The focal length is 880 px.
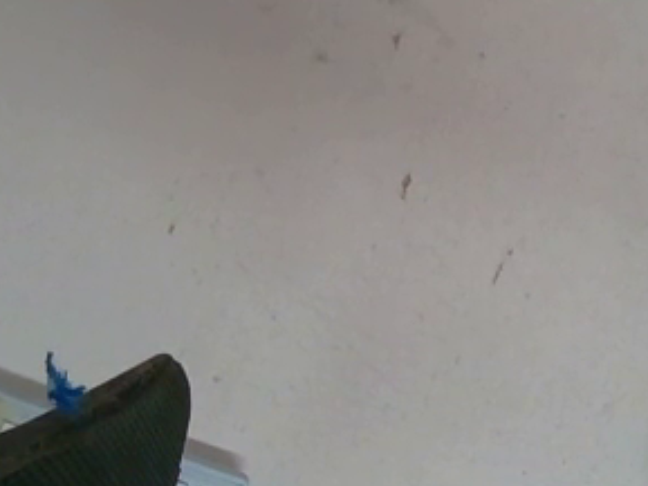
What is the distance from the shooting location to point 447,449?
36.9 cm

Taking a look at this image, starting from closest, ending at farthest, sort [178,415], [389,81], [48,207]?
[178,415] → [48,207] → [389,81]

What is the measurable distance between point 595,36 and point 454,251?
128 mm

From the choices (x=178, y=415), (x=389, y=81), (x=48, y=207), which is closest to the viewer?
(x=178, y=415)

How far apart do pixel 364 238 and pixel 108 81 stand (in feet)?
0.377

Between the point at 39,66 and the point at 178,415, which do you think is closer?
the point at 178,415

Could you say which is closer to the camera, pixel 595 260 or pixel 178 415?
pixel 178 415

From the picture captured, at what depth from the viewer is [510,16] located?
0.396 meters

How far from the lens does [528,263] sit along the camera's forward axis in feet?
1.269

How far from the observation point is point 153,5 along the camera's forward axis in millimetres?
358

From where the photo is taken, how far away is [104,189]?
1.138ft

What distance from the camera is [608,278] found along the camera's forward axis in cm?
39.6

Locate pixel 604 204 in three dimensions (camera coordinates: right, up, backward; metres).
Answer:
(0.131, 0.018, -0.400)

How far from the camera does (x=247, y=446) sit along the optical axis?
0.350 meters

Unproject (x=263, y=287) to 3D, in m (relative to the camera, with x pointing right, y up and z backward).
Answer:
(-0.023, -0.018, -0.358)

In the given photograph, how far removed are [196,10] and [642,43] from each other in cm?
21.0

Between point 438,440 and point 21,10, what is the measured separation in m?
0.232

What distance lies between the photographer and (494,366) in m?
0.378

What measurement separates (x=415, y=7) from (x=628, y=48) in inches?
4.31

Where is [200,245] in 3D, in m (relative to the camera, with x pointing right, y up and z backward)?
(-0.046, -0.001, -0.353)

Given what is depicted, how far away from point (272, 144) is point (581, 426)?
18.5 cm

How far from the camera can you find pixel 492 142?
1.273 ft

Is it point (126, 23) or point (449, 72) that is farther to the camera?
point (449, 72)
